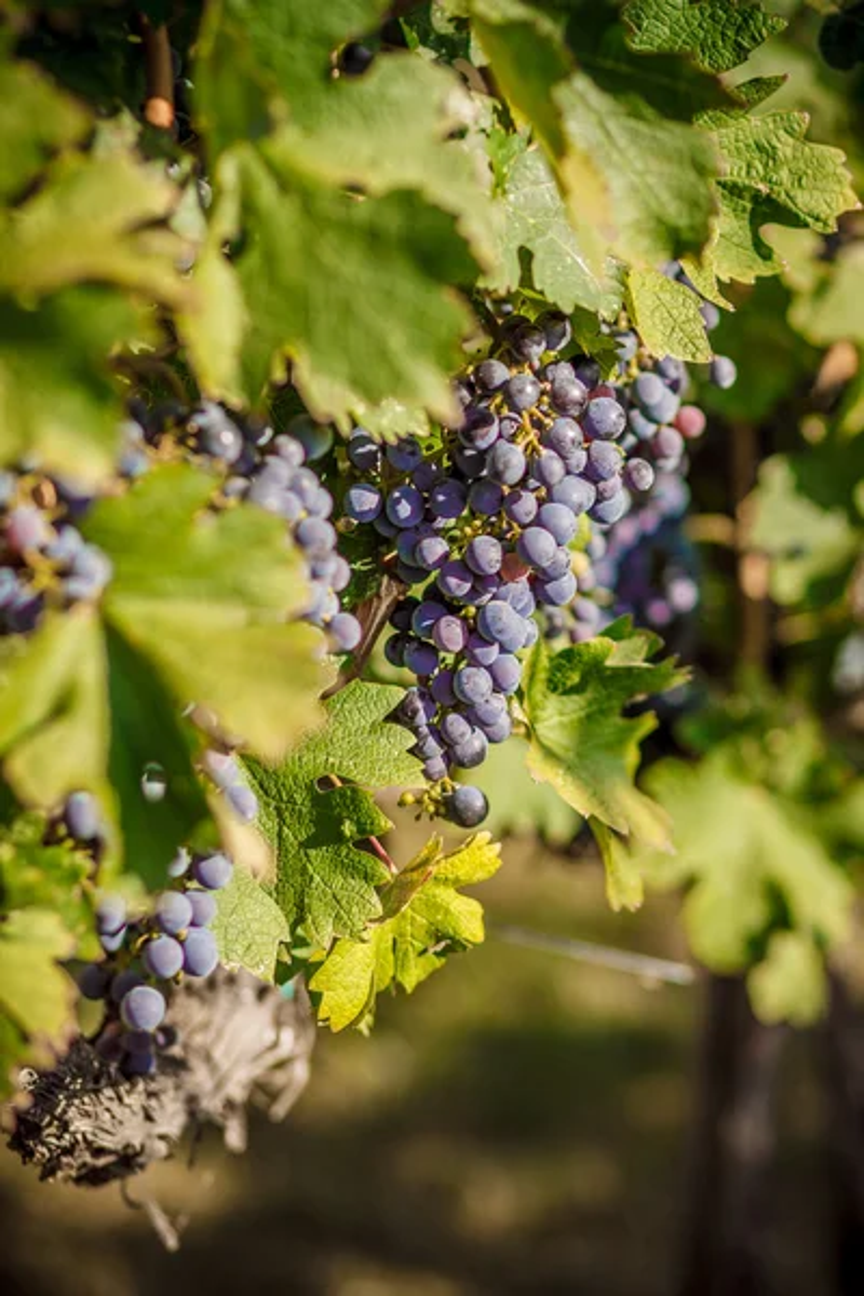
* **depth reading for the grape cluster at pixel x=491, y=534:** 71.0 cm
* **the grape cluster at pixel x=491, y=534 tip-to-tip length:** 17.2 cm
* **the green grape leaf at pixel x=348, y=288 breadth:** 9.3 cm
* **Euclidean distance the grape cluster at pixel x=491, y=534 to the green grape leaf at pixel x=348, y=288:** 14.0 cm
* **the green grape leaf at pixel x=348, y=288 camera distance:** 59.4 cm
